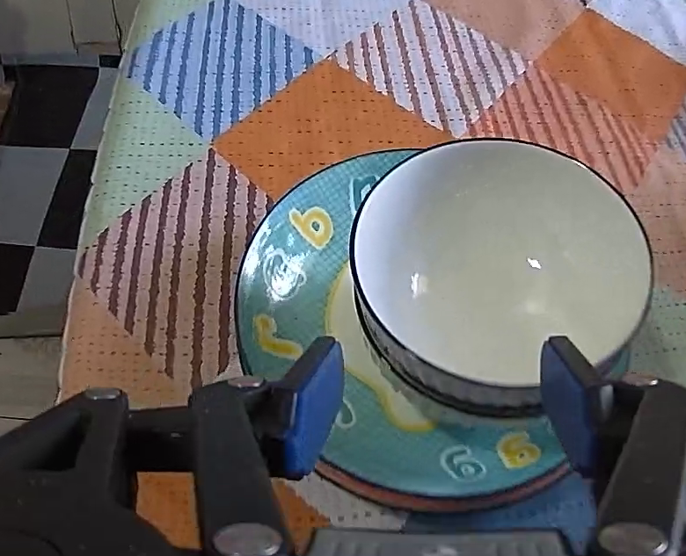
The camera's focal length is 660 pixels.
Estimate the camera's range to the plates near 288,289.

about 34.1 cm

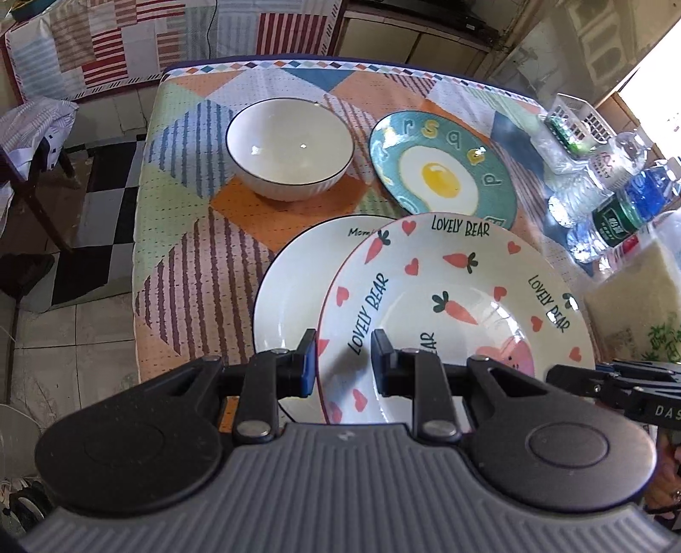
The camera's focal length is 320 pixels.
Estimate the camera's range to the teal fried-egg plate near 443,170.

about 38.0 cm

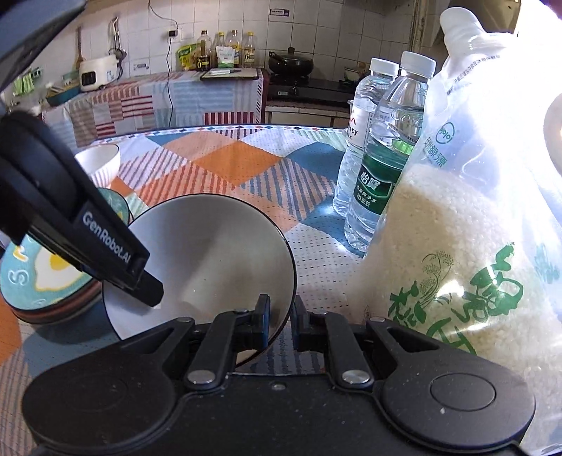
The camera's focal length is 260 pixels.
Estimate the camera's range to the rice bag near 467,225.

about 11.3 cm

